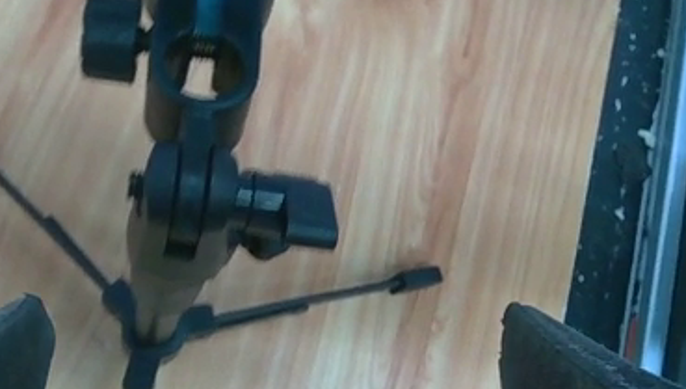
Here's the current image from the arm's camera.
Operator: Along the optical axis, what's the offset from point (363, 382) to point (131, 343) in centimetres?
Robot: -6.2
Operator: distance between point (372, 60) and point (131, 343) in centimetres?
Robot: 18.2
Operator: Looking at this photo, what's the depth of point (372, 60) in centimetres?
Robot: 38.2
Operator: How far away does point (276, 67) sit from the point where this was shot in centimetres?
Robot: 36.8
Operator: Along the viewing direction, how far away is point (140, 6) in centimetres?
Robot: 15.4
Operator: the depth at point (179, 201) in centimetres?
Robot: 13.9
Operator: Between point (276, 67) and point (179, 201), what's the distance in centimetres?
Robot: 23.7
